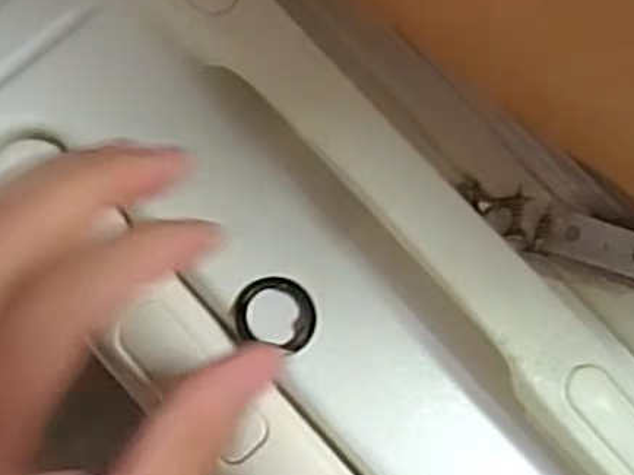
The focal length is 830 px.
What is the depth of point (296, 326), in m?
0.23
